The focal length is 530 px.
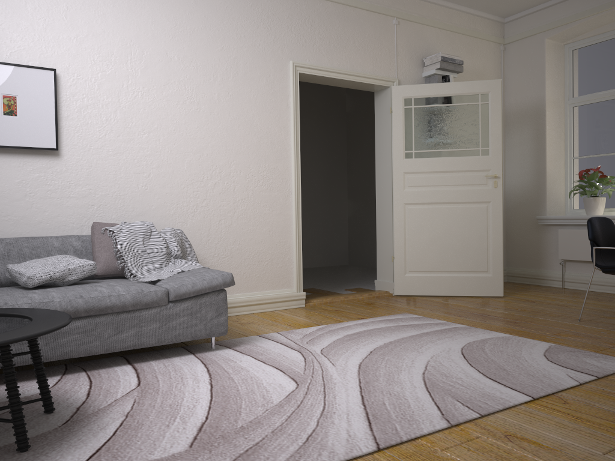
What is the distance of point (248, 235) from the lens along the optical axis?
467 centimetres

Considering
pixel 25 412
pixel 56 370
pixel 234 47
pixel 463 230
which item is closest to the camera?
pixel 25 412

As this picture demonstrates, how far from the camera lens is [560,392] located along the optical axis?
249 cm

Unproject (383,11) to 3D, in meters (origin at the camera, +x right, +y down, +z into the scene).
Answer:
(0.56, -2.24, 5.43)

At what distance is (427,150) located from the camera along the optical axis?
5420 mm

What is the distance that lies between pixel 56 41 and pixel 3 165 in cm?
96

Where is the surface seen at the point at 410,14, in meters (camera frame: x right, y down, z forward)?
(0.87, -2.31, 5.66)

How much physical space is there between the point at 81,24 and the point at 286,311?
9.17 feet

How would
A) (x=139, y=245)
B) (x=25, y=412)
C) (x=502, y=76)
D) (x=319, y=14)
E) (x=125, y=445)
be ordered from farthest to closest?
(x=502, y=76) > (x=319, y=14) > (x=139, y=245) > (x=25, y=412) > (x=125, y=445)

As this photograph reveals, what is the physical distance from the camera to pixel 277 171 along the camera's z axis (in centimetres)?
481

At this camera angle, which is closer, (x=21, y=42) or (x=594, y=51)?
(x=21, y=42)

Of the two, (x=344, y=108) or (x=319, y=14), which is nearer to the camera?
(x=319, y=14)

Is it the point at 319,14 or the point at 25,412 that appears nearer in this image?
the point at 25,412

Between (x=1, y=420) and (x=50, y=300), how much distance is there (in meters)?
0.97

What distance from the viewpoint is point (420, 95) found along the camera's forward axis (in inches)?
213

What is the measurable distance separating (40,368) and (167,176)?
2256mm

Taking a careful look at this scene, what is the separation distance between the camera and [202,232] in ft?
14.6

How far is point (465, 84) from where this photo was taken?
17.5 ft

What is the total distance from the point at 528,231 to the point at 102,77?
15.8 ft

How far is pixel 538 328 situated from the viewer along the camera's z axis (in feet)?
12.7

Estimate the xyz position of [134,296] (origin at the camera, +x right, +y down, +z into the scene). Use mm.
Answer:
(-1103, 373, 3017)

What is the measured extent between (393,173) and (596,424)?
3663 mm

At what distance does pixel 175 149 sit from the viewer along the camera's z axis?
14.1 feet
